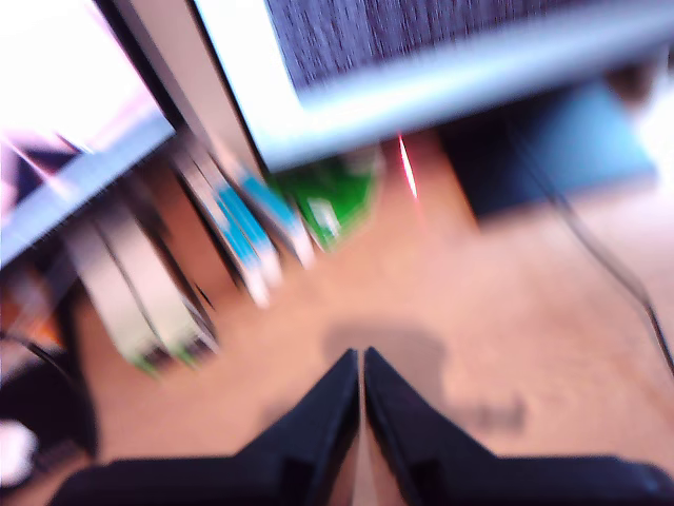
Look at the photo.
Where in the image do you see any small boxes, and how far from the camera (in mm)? (159, 306), 422 millimeters
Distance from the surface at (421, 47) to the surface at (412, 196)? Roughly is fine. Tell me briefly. Straight line: 184 millimeters.
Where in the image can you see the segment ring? I can't spot any segment ring.
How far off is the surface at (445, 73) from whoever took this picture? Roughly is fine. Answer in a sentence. Its depth is about 356 millimeters.
